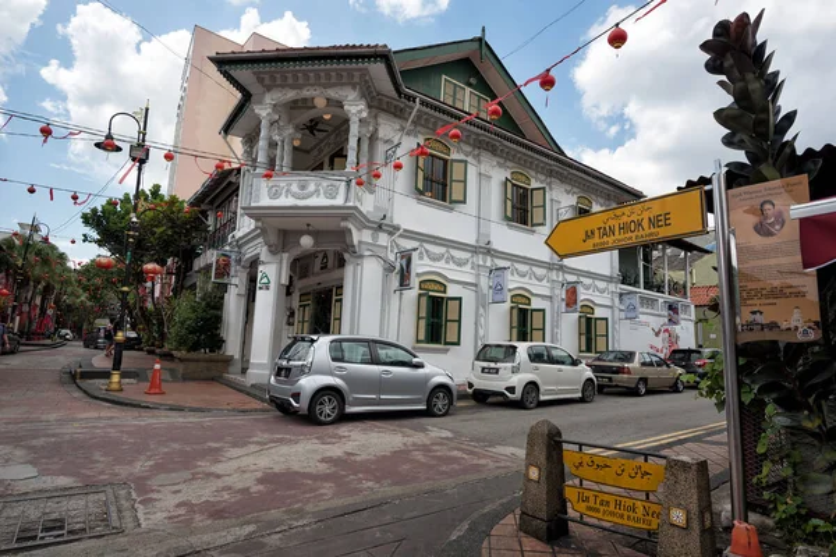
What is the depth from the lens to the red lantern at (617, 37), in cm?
587.9
